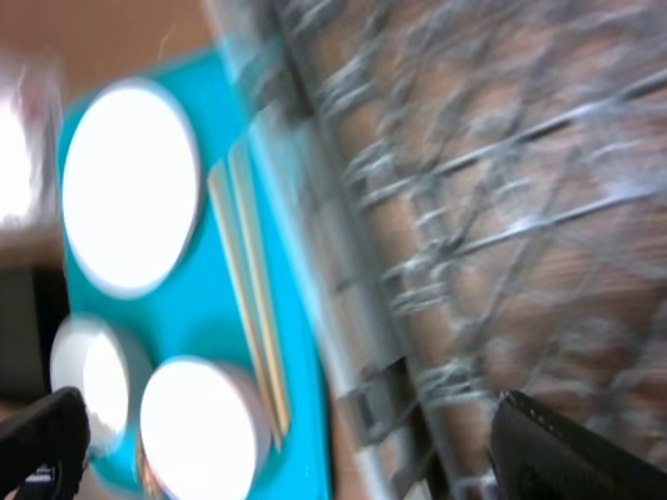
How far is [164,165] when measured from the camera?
41.1 cm

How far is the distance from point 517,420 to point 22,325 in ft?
1.992

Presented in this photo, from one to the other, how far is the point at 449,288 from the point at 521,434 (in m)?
0.225

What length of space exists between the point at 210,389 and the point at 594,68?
34.1cm

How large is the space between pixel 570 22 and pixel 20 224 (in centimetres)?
58.7

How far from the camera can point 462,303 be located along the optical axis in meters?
0.306

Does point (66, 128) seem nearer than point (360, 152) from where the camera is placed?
No

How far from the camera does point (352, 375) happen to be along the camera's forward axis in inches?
9.81

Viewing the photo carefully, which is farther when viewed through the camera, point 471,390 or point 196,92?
point 196,92

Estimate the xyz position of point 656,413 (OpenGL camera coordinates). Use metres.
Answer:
(0.177, -0.090, -0.266)

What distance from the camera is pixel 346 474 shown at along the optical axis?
13.97 inches

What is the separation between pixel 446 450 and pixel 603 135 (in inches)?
8.61

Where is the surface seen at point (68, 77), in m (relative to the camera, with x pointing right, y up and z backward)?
(-0.303, 0.198, -0.484)

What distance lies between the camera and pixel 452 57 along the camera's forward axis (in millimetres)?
303

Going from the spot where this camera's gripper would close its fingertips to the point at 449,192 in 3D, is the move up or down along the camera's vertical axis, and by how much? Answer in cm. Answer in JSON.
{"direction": "up", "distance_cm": 7.2}

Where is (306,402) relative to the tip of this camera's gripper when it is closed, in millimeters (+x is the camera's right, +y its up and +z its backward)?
(-13, -88, -270)

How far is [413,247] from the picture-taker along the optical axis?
0.322 m

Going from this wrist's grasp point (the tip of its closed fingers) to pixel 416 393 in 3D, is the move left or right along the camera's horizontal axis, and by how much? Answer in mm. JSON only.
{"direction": "right", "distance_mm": 64}

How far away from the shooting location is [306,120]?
31.2cm

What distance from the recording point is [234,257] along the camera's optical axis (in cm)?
38.6

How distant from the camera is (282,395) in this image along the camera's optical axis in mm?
370

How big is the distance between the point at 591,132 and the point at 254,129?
0.191m

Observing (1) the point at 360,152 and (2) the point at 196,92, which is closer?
(1) the point at 360,152

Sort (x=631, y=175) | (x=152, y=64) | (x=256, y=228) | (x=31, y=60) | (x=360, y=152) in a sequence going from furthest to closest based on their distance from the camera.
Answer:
(x=31, y=60) → (x=152, y=64) → (x=256, y=228) → (x=360, y=152) → (x=631, y=175)

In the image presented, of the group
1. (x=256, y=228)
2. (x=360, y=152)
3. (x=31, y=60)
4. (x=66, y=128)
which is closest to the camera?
(x=360, y=152)

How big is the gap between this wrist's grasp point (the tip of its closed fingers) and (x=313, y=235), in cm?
17.6

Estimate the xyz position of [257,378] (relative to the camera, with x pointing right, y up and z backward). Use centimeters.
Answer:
(-6.5, -10.9, -37.9)
